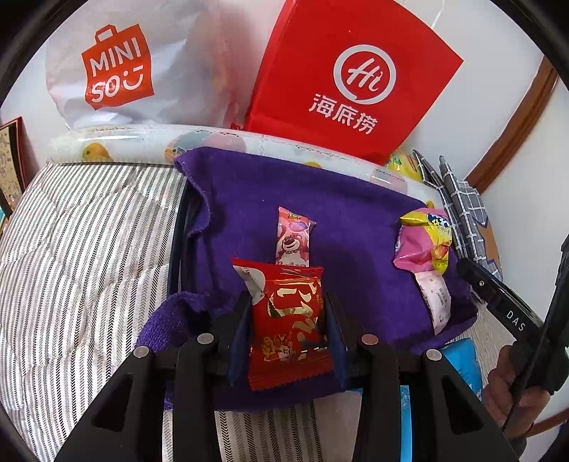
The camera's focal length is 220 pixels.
### distance from camera to the spot at pixel x=125, y=271 (m)? Answer in JSON.
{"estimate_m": 0.130}

### Work out whether the pale pink packet at x=436, y=299 or the pink bear-print packet at x=292, y=236 is the more distant one. Answer in JSON.
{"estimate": "pale pink packet"}

### Does the gap between the lens and the spot at pixel x=372, y=114 exceed 0.17 metres? Answer in JSON.
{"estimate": true}

### Estimate depth: the purple towel at x=341, y=220. [m] Answer in JSON.
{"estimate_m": 0.241}

### What's the depth of the spot at pixel x=186, y=170 in this frame (m)? Answer in JSON.
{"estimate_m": 0.156}

### How much further from the camera does the spot at pixel x=428, y=116 appear to be than the spot at pixel x=344, y=418 (m)? Answer in JSON.
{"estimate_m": 0.229}

### Can you tell how far the spot at pixel x=131, y=222 is from the camera (m)? Answer in JSON.
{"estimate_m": 0.153}

